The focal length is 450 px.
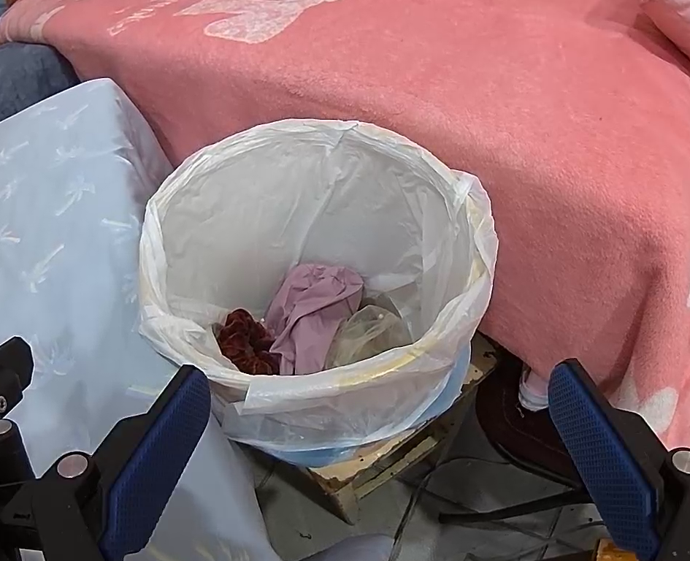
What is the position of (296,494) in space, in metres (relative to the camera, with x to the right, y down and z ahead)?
(-0.106, 0.446, 0.867)

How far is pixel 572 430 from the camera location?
9.7cm

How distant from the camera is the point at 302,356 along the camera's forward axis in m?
0.416

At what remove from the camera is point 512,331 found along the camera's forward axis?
1.372 ft

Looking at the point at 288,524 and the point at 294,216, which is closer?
the point at 294,216

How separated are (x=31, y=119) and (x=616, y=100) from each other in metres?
0.708

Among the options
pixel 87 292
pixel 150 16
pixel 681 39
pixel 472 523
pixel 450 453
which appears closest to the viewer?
pixel 87 292

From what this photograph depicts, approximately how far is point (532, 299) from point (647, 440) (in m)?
0.320

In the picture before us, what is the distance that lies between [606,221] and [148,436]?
32.7cm

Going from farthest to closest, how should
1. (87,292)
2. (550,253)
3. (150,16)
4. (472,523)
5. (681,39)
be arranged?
(472,523)
(150,16)
(681,39)
(550,253)
(87,292)

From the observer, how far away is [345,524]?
2.707 ft

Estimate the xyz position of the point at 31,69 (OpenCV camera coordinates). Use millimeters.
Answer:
(-655, -411, 685)

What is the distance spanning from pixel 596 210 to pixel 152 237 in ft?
1.071

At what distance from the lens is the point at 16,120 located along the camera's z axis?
490 millimetres

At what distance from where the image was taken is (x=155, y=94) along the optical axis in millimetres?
541

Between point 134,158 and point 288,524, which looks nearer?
point 134,158

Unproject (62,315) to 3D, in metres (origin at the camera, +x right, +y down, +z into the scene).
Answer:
(-0.209, 0.029, 0.287)

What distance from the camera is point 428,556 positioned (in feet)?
2.549

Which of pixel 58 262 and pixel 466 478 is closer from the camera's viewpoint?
pixel 58 262

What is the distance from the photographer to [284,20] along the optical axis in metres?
0.484

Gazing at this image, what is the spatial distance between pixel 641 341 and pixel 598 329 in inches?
1.83

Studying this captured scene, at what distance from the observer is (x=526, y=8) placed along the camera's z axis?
1.591 feet

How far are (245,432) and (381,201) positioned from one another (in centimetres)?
23.8
